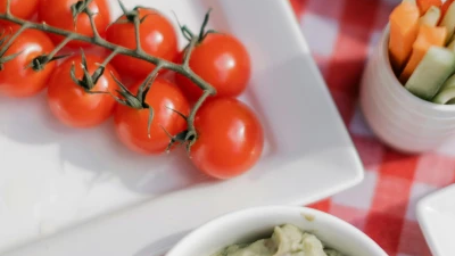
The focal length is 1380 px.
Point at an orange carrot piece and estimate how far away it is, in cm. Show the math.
Pixel: (403, 32)
Edge pixels: (397, 69), (408, 1)
Span in pixels = sqrt((408 - 397)^2 + (69 - 1)^2) = 69 px
Actual span ≈ 2.7 cm
Distance = focal length * actual span / span in pixels = 1380 * 2.7 / 69 = 54.0 cm
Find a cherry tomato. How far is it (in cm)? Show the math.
Pixel: (226, 138)
Edge pixels: (222, 176), (231, 98)
Span in pixels = sqrt((231 - 222)^2 + (176 - 98)^2) = 79 px
Actual span ≈ 3.2 cm
Distance = focal length * actual span / span in pixels = 1380 * 3.2 / 79 = 55.9 cm
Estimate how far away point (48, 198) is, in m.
0.572
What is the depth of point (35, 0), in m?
0.591
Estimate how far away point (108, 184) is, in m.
0.577
